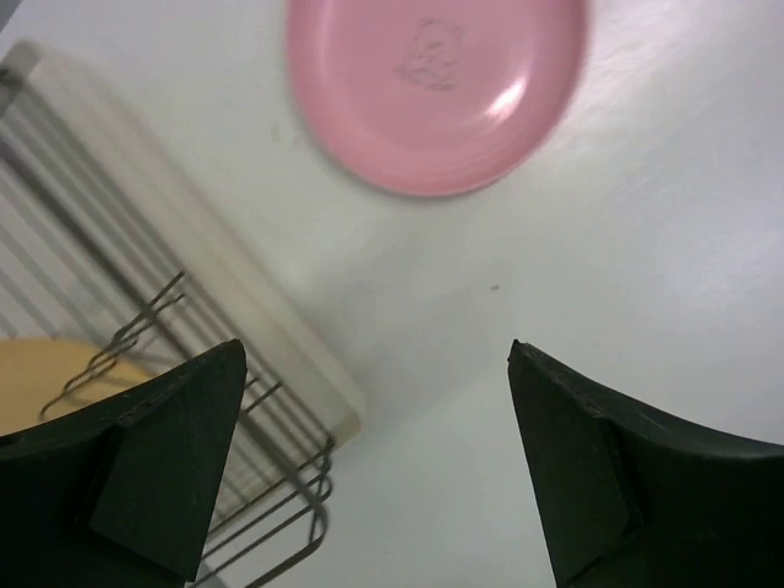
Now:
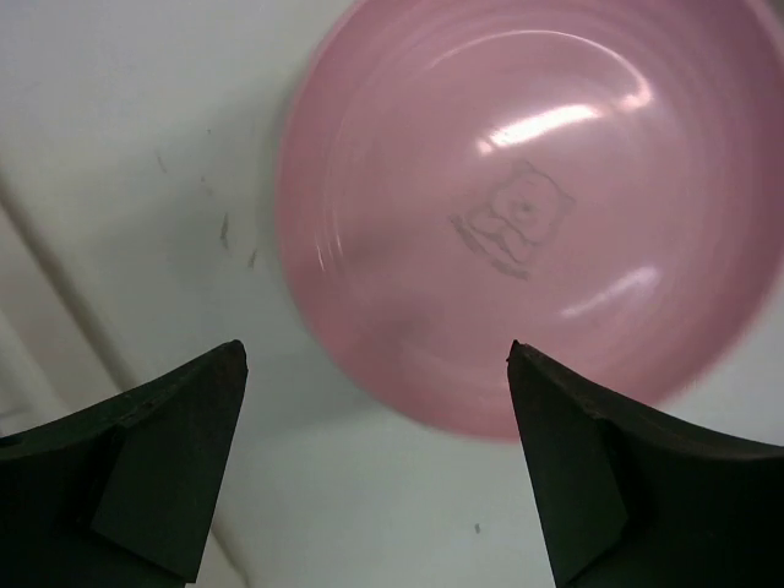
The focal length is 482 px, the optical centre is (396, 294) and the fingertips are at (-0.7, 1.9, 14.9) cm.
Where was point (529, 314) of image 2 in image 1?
[461, 109]
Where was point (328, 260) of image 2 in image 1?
[337, 119]
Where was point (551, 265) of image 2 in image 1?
[463, 73]
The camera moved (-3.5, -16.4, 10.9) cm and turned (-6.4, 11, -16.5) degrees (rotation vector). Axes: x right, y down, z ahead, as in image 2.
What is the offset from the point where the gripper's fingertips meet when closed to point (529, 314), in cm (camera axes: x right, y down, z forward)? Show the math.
Same point in image 1: (461, 109)
Lens distortion: small
Without the rotation = (461, 109) rotated by (6.4, -11, 16.5) degrees = (429, 63)
Shift in y = 63 − 314 = -251 px
Pixels from centre = 63 − 294 = -231 px
Depth = (focal length × move down − pixels from centre × move ahead) ÷ shift = (482 × (-16.4) − (-231) × 10.9) ÷ (-251) = (-7904.8 − (-2517.9)) ÷ (-251) = -5386.9 ÷ (-251) = 21.5 cm
Right of the camera = (x − centre x) × depth ÷ focal length = (529 − 396) × 21.5 ÷ 482 = 5.9 cm
Down from the camera = (y − centre y) × depth ÷ focal length = (314 − 294) × 21.5 ÷ 482 = 0.9 cm
From the fingertips = (right, down, depth) − fingertips = (5.9, 0.9, 21.5) − (-0.7, 1.9, 14.9) = (6.6, -1.0, 6.6) cm
Is that point where the fingertips would close? no
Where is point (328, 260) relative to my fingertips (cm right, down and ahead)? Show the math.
Same point in image 1: (337, 119)
Lens distortion: small
Without the rotation = (337, 119) rotated by (6.4, -11, 16.5) degrees = (301, 24)
Shift in y = 24 − 260 = -236 px
Pixels from centre = 24 − 294 = -270 px
Depth = (focal length × move down − pixels from centre × move ahead) ÷ shift = (482 × (-16.4) − (-270) × 10.9) ÷ (-236) = (-7904.8 − (-2943)) ÷ (-236) = -4961.8 ÷ (-236) = 21.0 cm
Right of the camera = (x − centre x) × depth ÷ focal length = (328 − 396) × 21.0 ÷ 482 = -3.0 cm
Down from the camera = (y − centre y) × depth ÷ focal length = (260 − 294) × 21.0 ÷ 482 = -1.5 cm
From the fingertips = (right, down, depth) − fingertips = (-3.0, -1.5, 21.0) − (-0.7, 1.9, 14.9) = (-2.3, -3.4, 6.1) cm
Is that point where the fingertips would close? no
